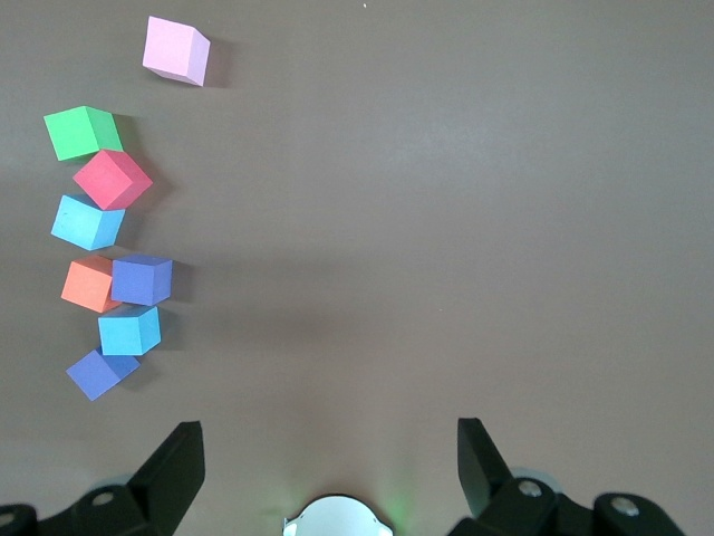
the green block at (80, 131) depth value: 22.8 in
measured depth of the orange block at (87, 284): 24.4 in
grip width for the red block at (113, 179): 3.1 in
